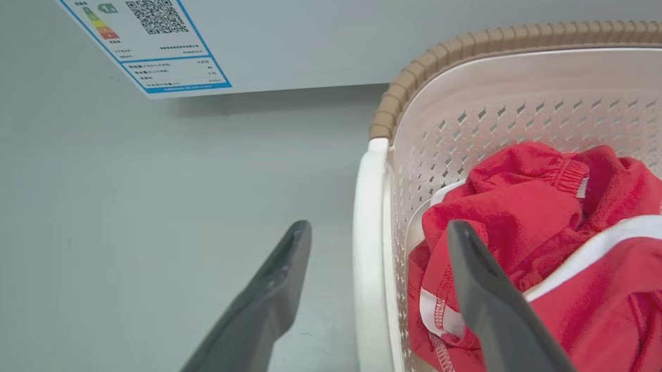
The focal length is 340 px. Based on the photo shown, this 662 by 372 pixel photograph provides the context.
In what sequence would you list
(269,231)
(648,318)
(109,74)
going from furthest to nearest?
1. (109,74)
2. (269,231)
3. (648,318)

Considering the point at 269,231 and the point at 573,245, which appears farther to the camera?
the point at 269,231

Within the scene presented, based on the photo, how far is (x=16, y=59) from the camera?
40.9 cm

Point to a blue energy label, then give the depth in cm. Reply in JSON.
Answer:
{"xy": [138, 22], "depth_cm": 26.7}

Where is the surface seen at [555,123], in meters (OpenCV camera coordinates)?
(0.152, -0.044, 0.216)

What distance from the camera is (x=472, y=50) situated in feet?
0.58

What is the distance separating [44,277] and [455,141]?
34.9cm

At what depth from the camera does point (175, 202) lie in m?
0.32

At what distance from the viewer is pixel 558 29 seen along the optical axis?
6.51 inches

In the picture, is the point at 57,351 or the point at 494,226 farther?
the point at 57,351

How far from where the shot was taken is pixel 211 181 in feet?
1.08

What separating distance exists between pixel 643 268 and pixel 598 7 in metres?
0.21

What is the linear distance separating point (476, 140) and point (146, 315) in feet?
0.94

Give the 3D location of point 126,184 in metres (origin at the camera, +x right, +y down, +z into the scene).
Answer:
(-0.184, 0.000, 0.335)

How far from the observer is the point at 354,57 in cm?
29.4

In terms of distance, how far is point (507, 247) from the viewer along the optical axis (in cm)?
16.9

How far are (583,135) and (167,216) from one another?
34.1 centimetres

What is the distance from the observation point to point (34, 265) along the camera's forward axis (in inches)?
12.11
